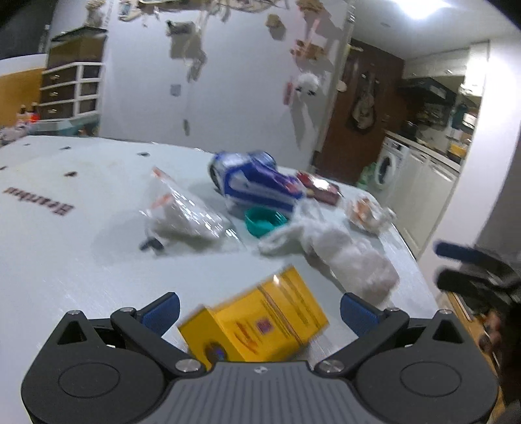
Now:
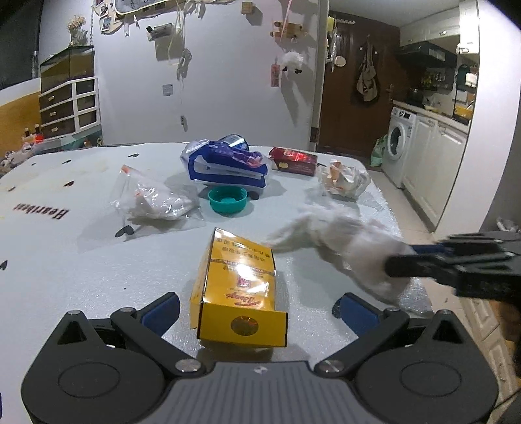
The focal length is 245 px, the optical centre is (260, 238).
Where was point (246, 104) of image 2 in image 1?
[254, 118]
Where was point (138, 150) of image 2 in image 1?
[148, 149]
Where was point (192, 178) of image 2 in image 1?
[224, 193]
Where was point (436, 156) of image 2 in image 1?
[424, 190]
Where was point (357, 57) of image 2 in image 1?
[358, 84]
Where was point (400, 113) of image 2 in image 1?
[392, 144]
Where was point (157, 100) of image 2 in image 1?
[163, 99]
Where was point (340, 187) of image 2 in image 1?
[366, 222]
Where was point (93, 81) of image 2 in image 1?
[100, 67]
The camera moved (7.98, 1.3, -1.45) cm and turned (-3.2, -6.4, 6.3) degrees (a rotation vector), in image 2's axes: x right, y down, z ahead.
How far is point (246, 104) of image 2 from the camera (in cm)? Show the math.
In image 1: (254, 118)
Lens distortion: too large to triangulate
Depth ≈ 94.7 cm
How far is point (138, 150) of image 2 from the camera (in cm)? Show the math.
In image 1: (148, 149)
Lens distortion: too large to triangulate
Depth ≈ 53.3 cm
